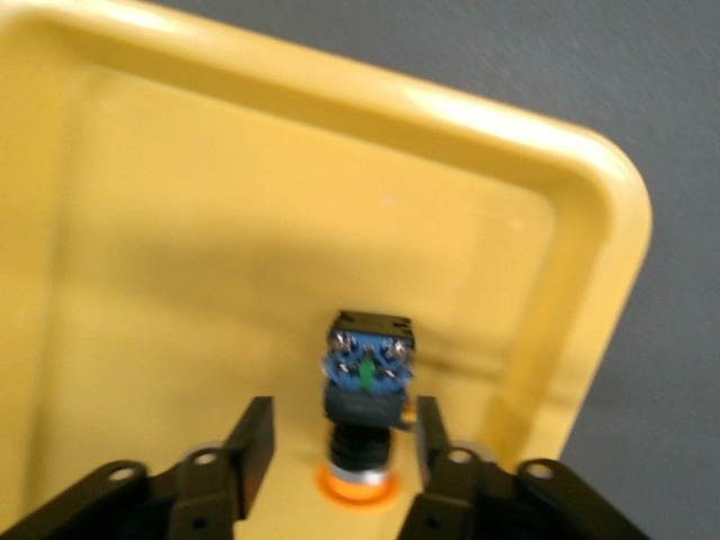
> Which of these is closer to the viewer: the spot at pixel <147, 474> or the yellow-orange cap at pixel <358, 491>? Answer in a sentence.
In this photo, of the spot at pixel <147, 474> and the yellow-orange cap at pixel <358, 491>, the one closer to the camera is the spot at pixel <147, 474>.
> How far does the camera sit from the tray floor at pixel <203, 249>? Answer in a sentence.
The estimated depth of the tray floor at pixel <203, 249> from the camera is 197 mm.
> The spot at pixel <614, 420> — depth? Answer in a sentence.
The spot at pixel <614, 420> appears at a camera distance of 201 mm.
